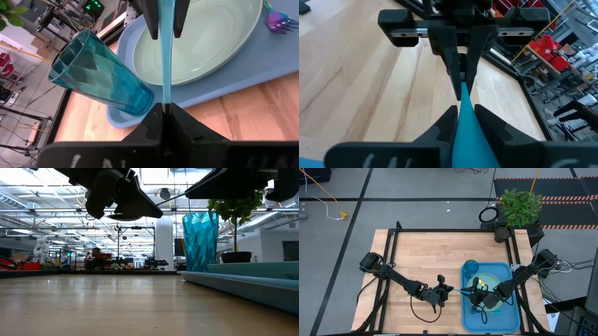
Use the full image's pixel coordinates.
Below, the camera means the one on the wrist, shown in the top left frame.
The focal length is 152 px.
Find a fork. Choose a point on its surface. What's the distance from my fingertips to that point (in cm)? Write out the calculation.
Where the fingertips would meet: at (164, 111), depth ~ 11.0 cm
Fork: at (278, 21), depth ~ 20.8 cm
Ahead = object depth - fingertip depth = 20.8 - 11.0 = 9.8 cm
Right of the fingertips ~ 16.7 cm
Down from the fingertips ~ -10.9 cm
Straight-line distance = sqrt(ahead**2 + right**2 + down**2) = sqrt(9.8**2 + 16.7**2 + (-10.9)**2) = 22.2 cm
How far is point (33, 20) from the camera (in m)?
3.980
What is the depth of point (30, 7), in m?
3.916
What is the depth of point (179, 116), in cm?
8.1
